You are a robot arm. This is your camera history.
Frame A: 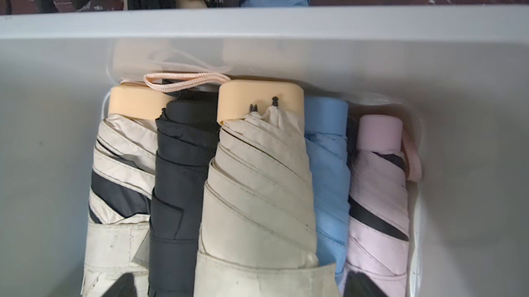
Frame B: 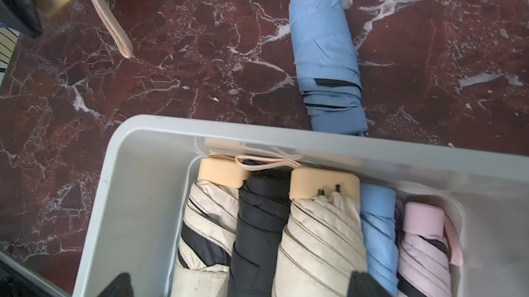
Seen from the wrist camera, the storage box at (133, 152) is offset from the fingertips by 9.3 centimeters left.
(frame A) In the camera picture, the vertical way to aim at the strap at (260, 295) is down.
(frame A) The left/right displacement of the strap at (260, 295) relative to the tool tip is 0.8 centimeters right.
